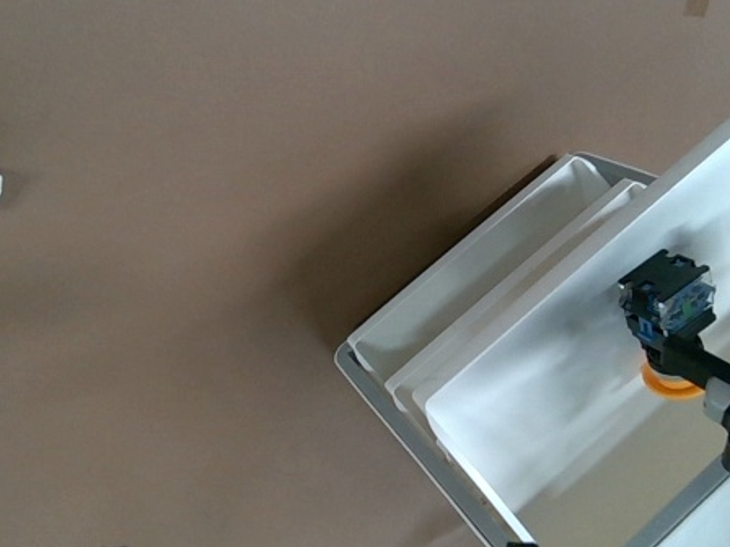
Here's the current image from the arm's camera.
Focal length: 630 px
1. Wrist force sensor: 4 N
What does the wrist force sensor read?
4 N
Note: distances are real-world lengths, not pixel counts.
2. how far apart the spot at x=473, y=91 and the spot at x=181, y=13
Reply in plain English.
Straight line: 219 mm.
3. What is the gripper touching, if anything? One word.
Unclear
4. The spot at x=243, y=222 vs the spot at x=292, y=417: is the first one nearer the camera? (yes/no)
yes
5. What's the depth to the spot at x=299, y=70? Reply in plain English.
Estimated at 415 mm.
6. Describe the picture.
White and grey trays or bins sit nested at an angle on a plain brown surface, with a black device with a clear cover and an orange ring-like part at the right.
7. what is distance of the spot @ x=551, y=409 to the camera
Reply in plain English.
I'd estimate 352 mm.
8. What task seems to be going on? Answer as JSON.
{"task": "unclear, possibly handling or stacking white bins"}
